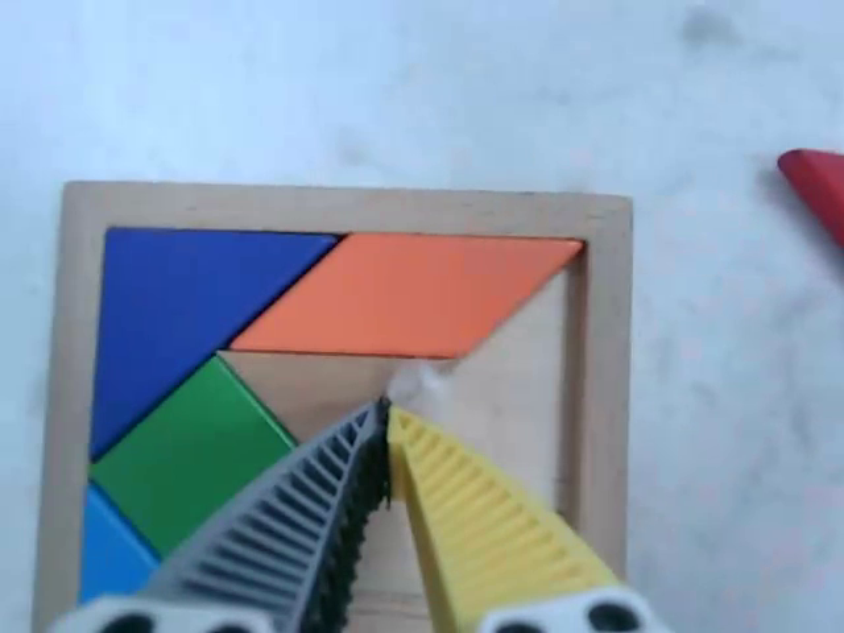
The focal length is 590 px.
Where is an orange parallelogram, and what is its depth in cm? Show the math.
Pixel: (388, 293)
Edge pixels: (404, 355), (408, 234)
Apparent size = √((408 − 404)² + (355 − 234)²) = 121 px
Physical size ≈ 2.5 cm
Depth = focal length × physical size ÷ apparent size = 590 × 2.5 ÷ 121 = 12.2 cm
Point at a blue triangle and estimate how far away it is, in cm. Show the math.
Pixel: (182, 290)
Edge pixels: (109, 229), (215, 350)
Apparent size = √((215 − 109)² + (350 − 229)²) = 161 px
Physical size ≈ 3.4 cm
Depth = focal length × physical size ÷ apparent size = 590 × 3.4 ÷ 161 = 12.5 cm
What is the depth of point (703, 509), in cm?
13.0
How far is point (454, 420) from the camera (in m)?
0.13
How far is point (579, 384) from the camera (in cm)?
12.9
